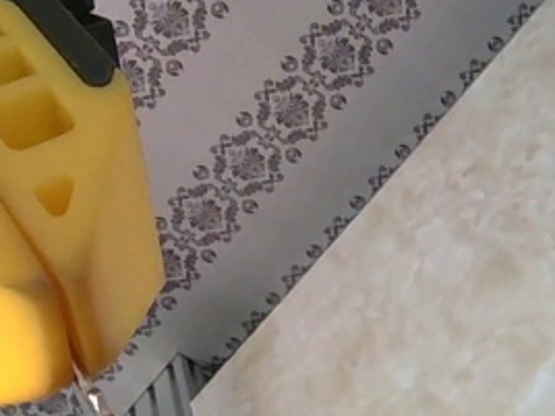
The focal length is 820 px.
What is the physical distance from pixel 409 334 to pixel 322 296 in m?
0.109

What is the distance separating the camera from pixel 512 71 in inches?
24.57

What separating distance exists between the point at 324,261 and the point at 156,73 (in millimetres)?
206

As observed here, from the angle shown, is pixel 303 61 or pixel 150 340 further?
pixel 150 340

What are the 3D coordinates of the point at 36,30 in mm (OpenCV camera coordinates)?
(-35, -26, 114)

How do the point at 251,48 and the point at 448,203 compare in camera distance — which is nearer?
the point at 448,203

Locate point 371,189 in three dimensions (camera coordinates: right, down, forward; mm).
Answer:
(81, -17, 755)

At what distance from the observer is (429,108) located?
737mm

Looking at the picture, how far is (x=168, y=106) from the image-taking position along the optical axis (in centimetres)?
68.0

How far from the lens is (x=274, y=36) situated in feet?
2.228

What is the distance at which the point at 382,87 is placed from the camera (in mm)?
720

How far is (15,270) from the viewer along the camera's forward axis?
0.276 feet

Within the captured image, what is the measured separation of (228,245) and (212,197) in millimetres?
49

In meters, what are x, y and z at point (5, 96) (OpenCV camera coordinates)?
(-0.036, -0.015, 0.103)

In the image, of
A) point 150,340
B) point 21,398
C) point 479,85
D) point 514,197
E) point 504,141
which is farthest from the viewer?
point 150,340

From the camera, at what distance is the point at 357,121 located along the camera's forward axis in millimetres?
727

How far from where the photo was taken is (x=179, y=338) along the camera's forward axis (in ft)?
2.524

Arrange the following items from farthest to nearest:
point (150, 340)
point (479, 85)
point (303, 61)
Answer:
point (150, 340)
point (303, 61)
point (479, 85)

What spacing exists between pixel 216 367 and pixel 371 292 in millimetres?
240

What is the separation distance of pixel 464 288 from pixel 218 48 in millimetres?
278

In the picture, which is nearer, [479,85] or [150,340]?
[479,85]

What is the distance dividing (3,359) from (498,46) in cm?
69.6

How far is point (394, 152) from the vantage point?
2.446ft
